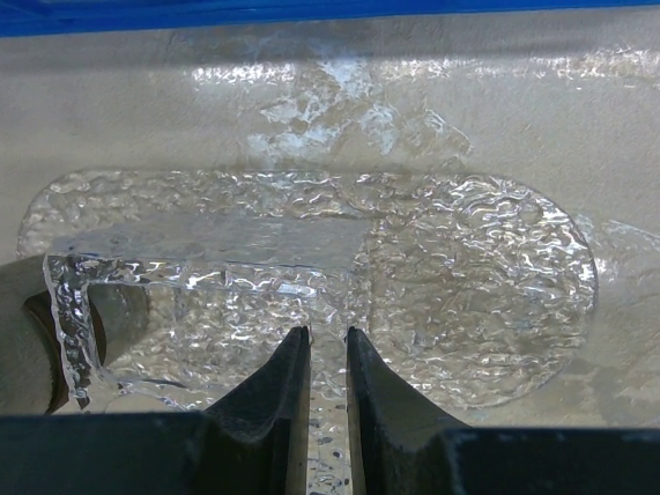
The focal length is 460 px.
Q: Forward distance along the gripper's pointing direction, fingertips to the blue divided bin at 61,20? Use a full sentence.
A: Along the gripper's pointing direction, the blue divided bin at 61,20 lies ahead of the fingertips by 5.0 inches.
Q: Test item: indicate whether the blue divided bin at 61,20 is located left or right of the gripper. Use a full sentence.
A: With respect to the fingers, the blue divided bin at 61,20 is located on the left.
